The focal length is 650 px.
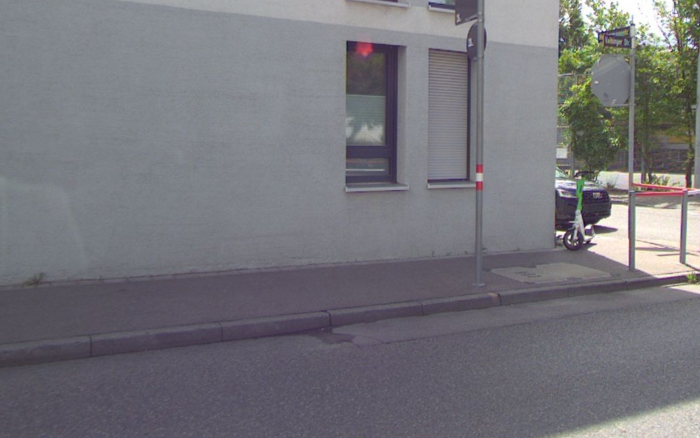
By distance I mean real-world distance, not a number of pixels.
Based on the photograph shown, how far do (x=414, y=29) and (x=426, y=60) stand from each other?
56cm

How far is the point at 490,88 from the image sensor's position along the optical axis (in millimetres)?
9119

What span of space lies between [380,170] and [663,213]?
10851 mm

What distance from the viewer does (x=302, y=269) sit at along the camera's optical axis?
24.6 ft

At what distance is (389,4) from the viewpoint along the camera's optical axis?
322 inches

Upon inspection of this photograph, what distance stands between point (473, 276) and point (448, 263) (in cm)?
88

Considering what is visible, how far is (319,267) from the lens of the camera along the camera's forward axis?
7579 mm

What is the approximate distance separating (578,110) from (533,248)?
1766 cm

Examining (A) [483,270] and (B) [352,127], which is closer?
(A) [483,270]

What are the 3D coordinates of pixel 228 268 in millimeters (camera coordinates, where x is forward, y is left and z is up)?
(7517, 1368, -531)

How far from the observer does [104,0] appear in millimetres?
6553

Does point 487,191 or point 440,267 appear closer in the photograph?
point 440,267

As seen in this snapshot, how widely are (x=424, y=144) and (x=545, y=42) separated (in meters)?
2.52

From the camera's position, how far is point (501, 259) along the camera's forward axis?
27.7ft

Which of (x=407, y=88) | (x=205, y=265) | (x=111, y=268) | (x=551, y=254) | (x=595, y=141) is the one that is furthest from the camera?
(x=595, y=141)

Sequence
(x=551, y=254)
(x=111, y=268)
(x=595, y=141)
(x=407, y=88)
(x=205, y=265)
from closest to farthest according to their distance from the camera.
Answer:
(x=111, y=268) < (x=205, y=265) < (x=407, y=88) < (x=551, y=254) < (x=595, y=141)

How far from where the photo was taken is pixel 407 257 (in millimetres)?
8345

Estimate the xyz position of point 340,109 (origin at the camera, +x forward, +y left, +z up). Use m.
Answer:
(8.33, 0.12, 1.36)

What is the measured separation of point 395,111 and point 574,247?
3443 mm

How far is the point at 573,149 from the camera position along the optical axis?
83.5 feet

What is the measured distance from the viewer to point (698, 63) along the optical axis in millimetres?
20544

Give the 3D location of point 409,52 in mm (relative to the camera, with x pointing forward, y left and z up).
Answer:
(8358, -791, 2092)

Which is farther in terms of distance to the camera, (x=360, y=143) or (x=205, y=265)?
(x=360, y=143)
